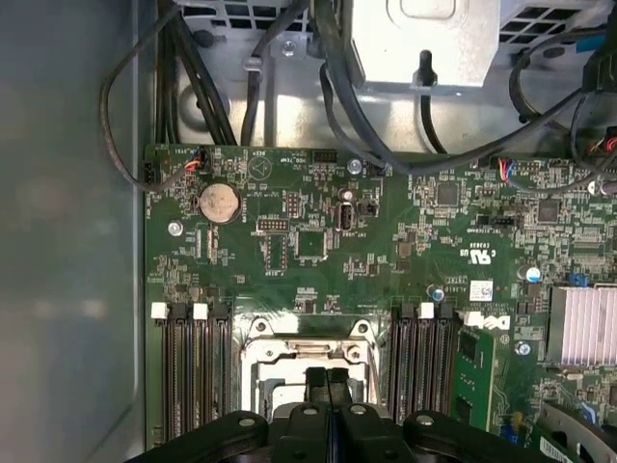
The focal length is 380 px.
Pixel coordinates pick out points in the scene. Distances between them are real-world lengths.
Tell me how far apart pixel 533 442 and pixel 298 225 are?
0.166 metres

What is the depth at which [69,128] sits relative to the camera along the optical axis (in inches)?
5.33

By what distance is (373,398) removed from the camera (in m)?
0.213

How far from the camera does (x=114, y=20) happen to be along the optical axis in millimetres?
165

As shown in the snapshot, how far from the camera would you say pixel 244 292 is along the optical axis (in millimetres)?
207

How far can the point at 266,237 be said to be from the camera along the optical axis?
0.675 ft

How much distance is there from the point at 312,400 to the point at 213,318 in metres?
0.085

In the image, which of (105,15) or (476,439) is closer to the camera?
(476,439)

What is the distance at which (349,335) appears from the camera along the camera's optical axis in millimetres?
210

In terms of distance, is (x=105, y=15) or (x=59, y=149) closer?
(x=59, y=149)

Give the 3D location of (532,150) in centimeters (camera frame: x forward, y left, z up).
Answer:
(22.1, -13.2, 5.0)

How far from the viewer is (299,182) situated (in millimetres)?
205

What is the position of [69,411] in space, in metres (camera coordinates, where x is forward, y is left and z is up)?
(0.140, 0.087, -0.065)

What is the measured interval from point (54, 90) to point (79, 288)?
0.233ft

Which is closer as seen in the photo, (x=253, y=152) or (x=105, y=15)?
(x=105, y=15)

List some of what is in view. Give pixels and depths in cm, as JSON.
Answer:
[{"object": "green motherboard", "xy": [318, 250], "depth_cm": 20.7}]

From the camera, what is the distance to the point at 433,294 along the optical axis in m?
0.204

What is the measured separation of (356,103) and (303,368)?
0.448 ft
